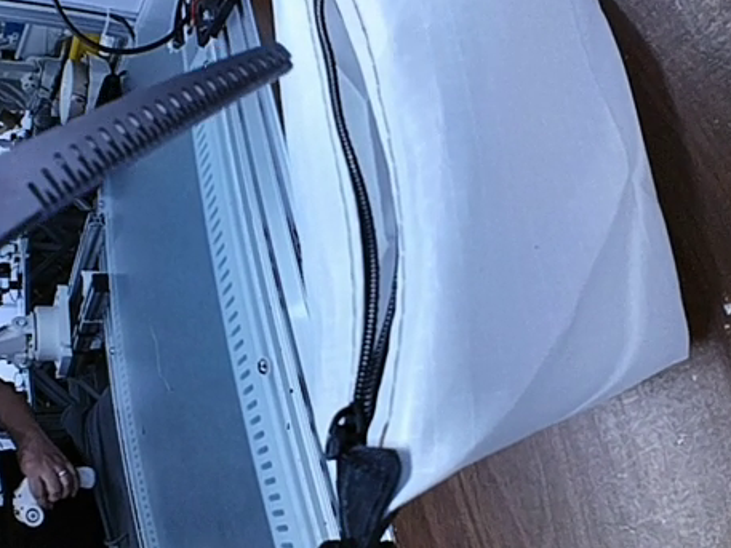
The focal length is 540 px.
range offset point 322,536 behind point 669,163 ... 14.0cm
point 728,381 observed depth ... 13.6cm
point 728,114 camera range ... 13.5cm
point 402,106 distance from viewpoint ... 9.8cm
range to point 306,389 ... 31.6cm
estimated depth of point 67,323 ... 94.3cm
